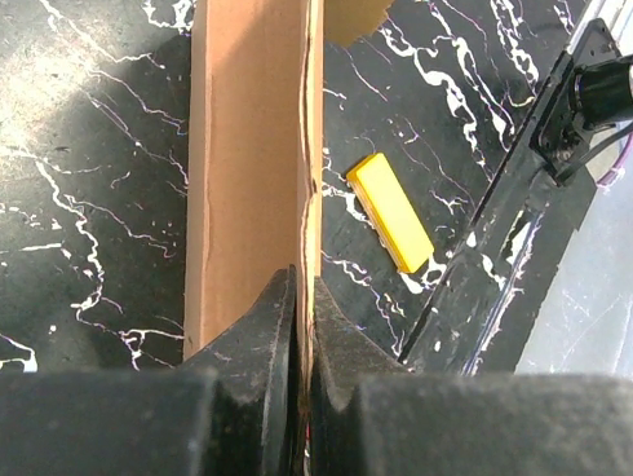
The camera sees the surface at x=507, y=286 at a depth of 45.7 cm.
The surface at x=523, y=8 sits 48.3 cm from the camera.
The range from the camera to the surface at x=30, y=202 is 24.6 cm.
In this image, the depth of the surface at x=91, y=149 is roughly 26.2 cm.
